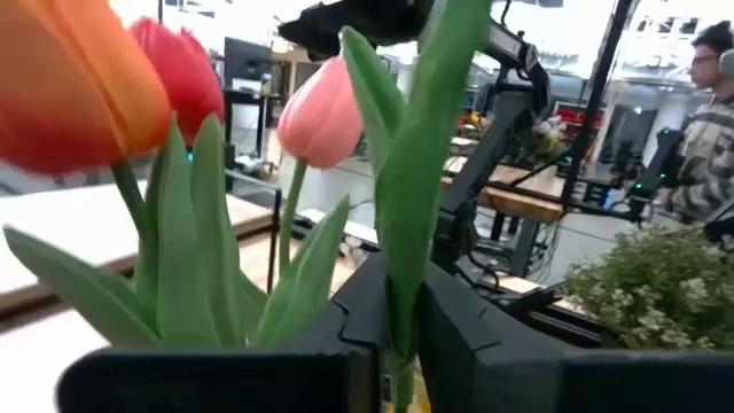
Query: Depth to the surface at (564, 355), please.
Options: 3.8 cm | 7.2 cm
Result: 3.8 cm
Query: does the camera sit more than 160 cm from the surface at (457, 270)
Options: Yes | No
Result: No
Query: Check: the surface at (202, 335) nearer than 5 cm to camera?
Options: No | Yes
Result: No
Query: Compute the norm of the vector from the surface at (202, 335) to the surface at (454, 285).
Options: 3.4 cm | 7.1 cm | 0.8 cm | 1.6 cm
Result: 7.1 cm
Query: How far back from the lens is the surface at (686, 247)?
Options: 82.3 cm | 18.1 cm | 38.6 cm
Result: 38.6 cm
